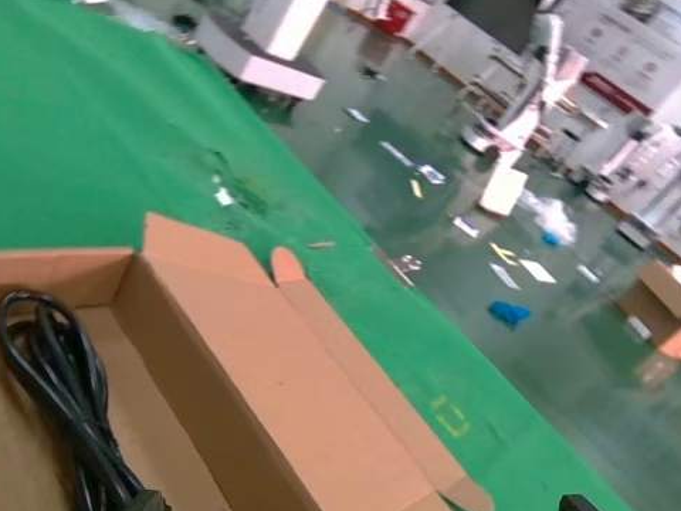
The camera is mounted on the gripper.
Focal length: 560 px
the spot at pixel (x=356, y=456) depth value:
15 inches
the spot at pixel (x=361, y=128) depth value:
158 inches
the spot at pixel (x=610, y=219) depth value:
250 inches
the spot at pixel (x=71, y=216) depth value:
17 inches
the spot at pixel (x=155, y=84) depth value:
29 inches
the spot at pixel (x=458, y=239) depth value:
131 inches
